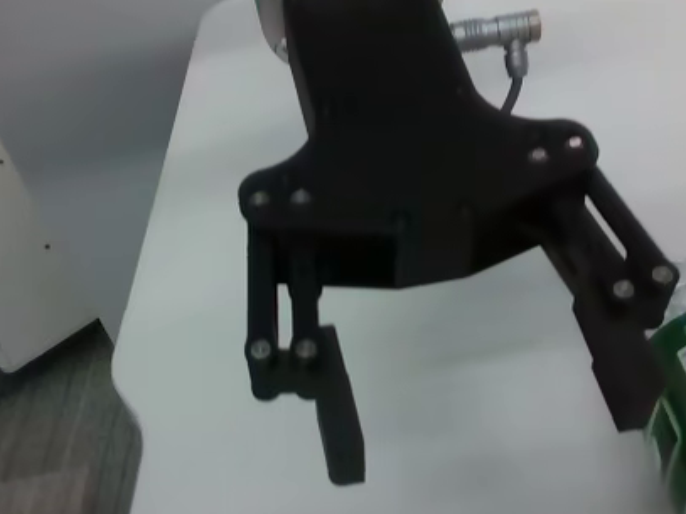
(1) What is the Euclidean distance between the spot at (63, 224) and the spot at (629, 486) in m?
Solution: about 0.651 meters
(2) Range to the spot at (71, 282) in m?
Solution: about 1.685 meters
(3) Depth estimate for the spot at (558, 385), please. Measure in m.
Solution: about 0.373 meters
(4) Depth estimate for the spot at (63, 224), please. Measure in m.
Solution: about 0.880 meters
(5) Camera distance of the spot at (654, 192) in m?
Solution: about 0.448 meters
